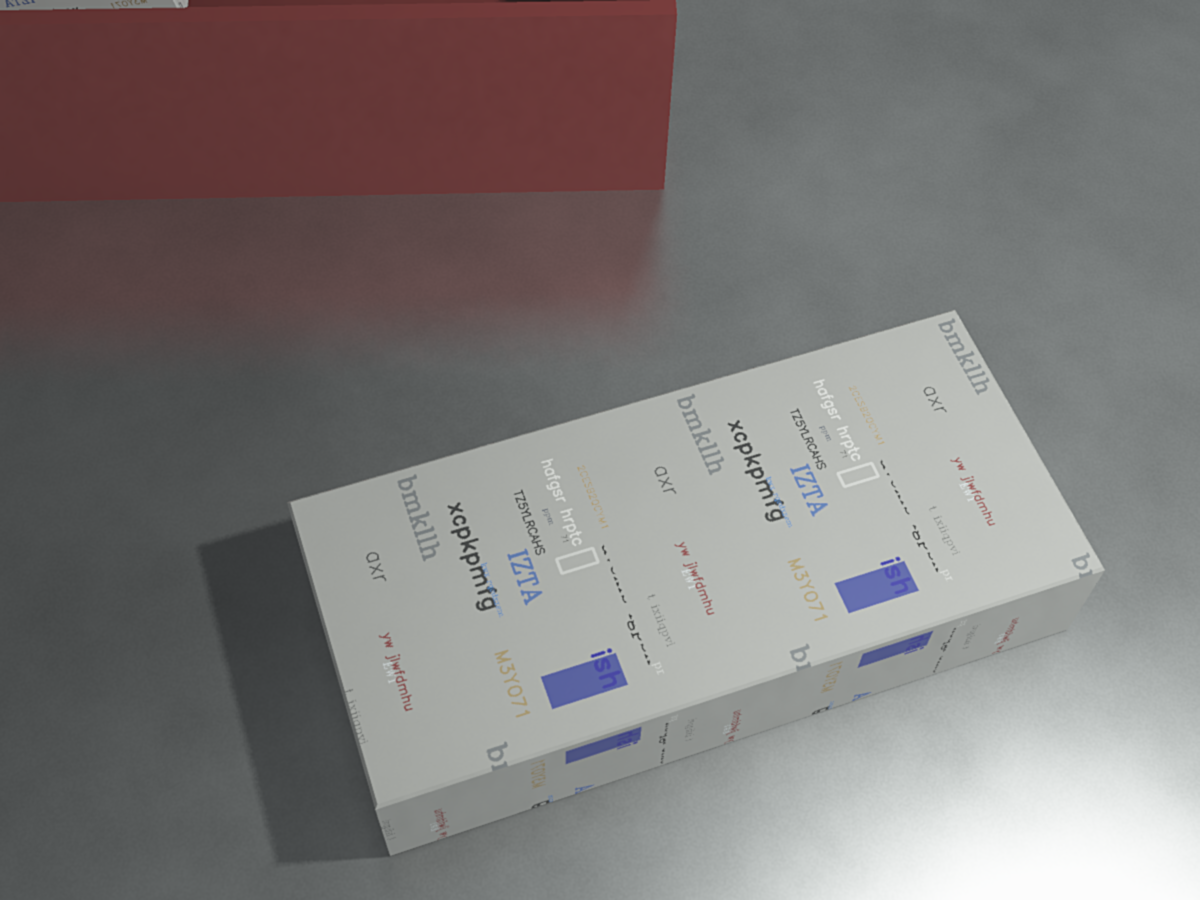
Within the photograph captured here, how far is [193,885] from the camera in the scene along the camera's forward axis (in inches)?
15.55

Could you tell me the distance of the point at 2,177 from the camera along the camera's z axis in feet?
1.632

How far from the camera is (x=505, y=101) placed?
1.565ft

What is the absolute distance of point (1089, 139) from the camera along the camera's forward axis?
0.528 m

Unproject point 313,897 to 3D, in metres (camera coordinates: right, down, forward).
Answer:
(-0.071, 0.111, 0.394)

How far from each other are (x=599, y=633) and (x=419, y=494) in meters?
0.061

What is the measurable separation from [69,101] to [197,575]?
0.148 m

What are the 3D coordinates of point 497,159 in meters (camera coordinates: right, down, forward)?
(-0.032, -0.091, 0.499)

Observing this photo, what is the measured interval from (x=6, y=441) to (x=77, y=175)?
0.300 feet

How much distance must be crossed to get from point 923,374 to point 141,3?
28.2 centimetres

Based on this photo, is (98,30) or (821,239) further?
(821,239)

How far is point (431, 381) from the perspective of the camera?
1.555ft

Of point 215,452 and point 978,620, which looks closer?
point 978,620

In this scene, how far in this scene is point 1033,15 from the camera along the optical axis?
55.8cm

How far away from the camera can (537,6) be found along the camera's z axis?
0.451m

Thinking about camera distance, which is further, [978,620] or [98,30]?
[98,30]

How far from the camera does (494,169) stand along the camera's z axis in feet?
1.649

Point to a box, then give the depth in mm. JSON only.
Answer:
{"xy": [683, 574], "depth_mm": 401}
